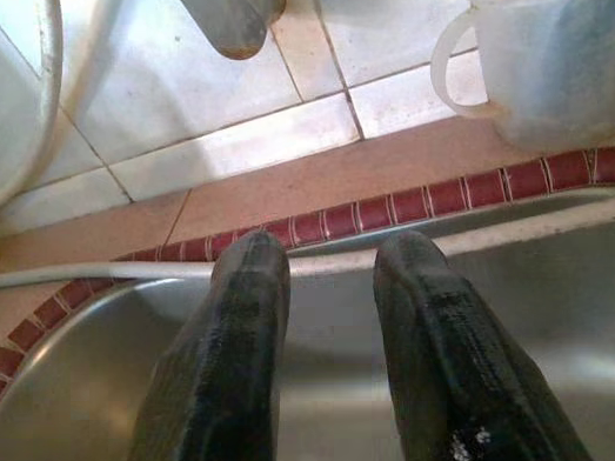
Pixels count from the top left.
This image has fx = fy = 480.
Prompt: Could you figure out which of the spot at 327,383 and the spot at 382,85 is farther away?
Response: The spot at 327,383.

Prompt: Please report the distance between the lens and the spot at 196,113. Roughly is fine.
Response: ~0.32 meters.

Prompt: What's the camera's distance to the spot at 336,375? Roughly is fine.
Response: ~0.34 meters.

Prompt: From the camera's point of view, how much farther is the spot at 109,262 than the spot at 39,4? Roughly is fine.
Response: ~0.07 meters.

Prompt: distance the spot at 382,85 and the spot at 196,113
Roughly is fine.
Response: ~0.13 meters.

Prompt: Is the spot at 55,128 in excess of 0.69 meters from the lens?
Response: No.

